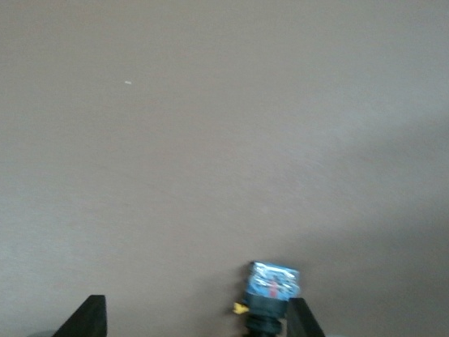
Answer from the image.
How far do I shift left or right to line up with the button at <267, 318> (inches)? Round it.
Roughly 2 in right for the button at <267, 318>.

Along the approach axis only, how far from the fingertips to the button at <267, 318> (inches)? Round it.
About 2 in along the axis.

Find how much the button at <267, 318> is above or below the end effector axis, per the wrist camera. Measure in inches. Round it.
I'd say 1 in down.

